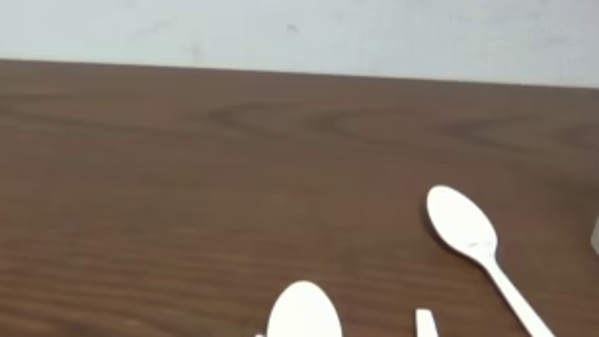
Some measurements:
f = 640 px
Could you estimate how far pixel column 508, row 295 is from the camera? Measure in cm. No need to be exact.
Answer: 37 cm
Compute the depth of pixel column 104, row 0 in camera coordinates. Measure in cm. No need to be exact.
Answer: 57 cm
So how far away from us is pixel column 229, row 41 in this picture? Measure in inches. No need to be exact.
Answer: 23 in
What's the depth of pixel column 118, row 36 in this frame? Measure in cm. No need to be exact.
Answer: 59 cm
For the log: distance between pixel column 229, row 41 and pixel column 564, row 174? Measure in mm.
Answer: 303 mm
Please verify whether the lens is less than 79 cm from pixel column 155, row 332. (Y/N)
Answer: Y
